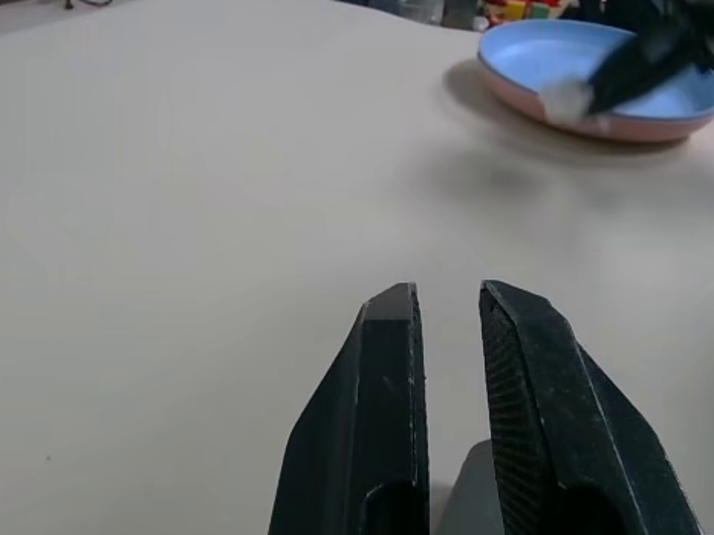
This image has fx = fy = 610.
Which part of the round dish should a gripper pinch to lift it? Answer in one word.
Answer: Rim
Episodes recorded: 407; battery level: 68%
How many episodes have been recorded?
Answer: 407 episodes have been recorded.
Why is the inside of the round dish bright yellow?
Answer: It isn't yellow; it's light blue.
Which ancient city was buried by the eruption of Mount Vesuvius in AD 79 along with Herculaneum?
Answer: Pompeii
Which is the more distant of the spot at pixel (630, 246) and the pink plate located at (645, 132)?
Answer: The pink plate located at (645, 132).
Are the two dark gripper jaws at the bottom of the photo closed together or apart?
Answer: Slightly apart
